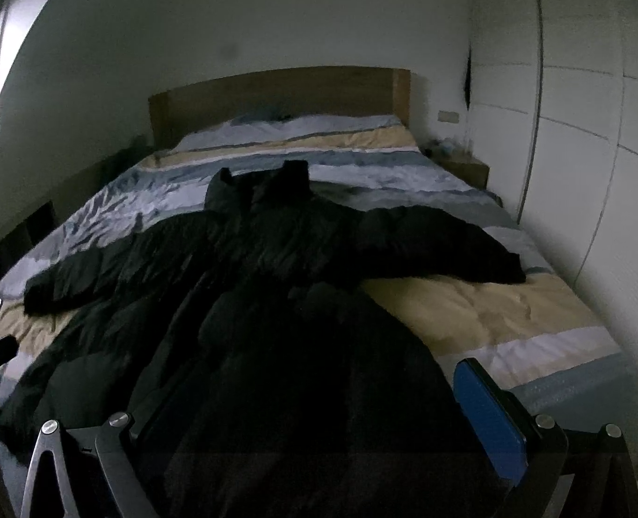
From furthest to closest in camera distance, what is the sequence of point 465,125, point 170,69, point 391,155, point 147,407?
1. point 465,125
2. point 170,69
3. point 391,155
4. point 147,407

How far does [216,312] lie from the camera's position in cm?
34.1

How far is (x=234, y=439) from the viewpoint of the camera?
19.7 cm

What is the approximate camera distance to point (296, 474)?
0.573 ft

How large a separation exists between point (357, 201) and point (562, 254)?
110.4 cm

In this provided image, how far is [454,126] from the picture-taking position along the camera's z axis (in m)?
1.824

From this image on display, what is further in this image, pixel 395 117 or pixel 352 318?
pixel 395 117

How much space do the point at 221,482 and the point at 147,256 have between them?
47.0cm

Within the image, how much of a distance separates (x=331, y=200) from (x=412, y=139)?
952mm

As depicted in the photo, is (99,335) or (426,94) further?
(426,94)

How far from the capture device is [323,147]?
1467 millimetres

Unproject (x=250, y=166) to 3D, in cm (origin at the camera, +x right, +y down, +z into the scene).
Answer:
(-30.1, -41.0, 119.7)

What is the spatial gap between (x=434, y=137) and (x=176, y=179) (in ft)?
5.740

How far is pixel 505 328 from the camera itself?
362 millimetres

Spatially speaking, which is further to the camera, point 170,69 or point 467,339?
point 170,69

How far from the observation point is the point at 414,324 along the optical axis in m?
0.383

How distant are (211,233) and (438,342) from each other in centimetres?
49.6

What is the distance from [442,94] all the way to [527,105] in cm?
74.0

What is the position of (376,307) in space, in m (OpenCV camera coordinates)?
(0.074, 0.062, 0.359)

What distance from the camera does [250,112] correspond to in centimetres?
172.9

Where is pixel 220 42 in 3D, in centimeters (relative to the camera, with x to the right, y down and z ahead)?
(-68.9, -148.4, 146.2)

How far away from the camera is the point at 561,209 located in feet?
3.268

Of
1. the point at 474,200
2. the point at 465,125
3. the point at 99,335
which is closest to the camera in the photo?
the point at 99,335
